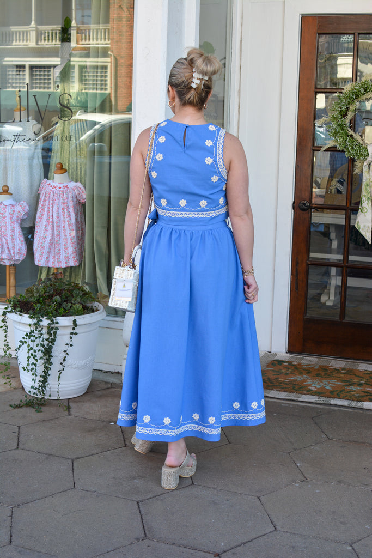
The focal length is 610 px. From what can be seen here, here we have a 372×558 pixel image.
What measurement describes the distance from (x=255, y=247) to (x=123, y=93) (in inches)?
54.8

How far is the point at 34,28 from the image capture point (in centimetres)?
409

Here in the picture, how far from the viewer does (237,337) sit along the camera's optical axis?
260 cm

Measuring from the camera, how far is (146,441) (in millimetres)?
2824

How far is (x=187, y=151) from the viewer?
2377 mm

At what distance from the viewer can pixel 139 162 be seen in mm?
2498

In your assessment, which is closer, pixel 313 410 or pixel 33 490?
pixel 33 490

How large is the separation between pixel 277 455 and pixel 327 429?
44 centimetres

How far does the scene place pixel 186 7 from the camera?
134 inches

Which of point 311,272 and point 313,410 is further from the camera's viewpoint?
point 311,272

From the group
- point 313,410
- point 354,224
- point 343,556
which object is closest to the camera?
point 343,556

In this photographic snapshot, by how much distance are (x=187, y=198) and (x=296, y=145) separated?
200cm

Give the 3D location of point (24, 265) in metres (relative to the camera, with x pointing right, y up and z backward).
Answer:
(-1.13, 0.09, -4.27)

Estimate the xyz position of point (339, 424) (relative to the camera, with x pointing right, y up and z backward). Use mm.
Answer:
(813, -771, -3252)

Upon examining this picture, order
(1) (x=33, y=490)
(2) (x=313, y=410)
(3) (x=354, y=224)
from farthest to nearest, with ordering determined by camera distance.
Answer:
(3) (x=354, y=224) > (2) (x=313, y=410) > (1) (x=33, y=490)

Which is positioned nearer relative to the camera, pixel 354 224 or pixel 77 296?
pixel 77 296

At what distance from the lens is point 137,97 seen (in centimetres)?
351

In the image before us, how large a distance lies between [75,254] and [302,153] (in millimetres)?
1688

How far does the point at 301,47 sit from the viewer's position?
160 inches

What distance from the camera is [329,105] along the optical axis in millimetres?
4105

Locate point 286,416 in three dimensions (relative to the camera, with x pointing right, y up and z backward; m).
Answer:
(0.55, -0.75, -3.35)

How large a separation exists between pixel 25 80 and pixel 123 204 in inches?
42.3

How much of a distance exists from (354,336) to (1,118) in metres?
2.88
